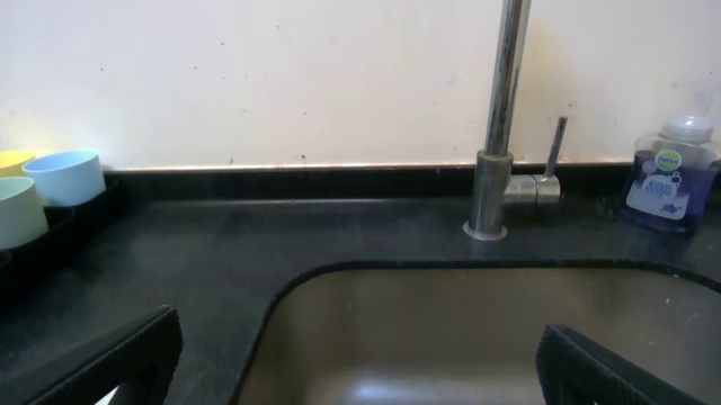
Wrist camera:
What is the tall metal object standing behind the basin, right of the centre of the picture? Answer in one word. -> Faucet
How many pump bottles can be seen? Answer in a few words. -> Just one
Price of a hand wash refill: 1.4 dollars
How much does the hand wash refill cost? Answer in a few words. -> 1.4 dollars
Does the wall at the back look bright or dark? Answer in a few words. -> It looks bright
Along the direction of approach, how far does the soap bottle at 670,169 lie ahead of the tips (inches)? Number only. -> 11.5
